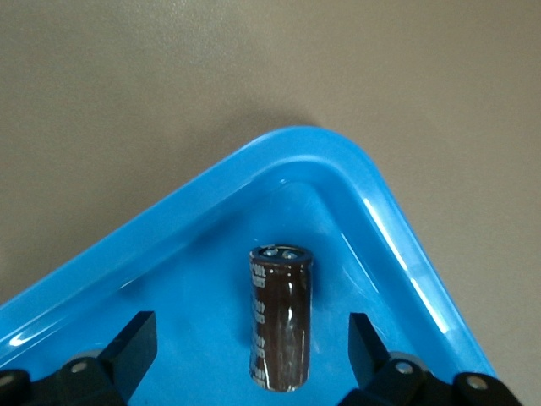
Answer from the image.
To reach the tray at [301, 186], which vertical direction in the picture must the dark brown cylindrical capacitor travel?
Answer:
up
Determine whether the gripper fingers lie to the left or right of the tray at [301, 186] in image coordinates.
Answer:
left
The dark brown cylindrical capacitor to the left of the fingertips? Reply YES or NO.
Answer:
NO
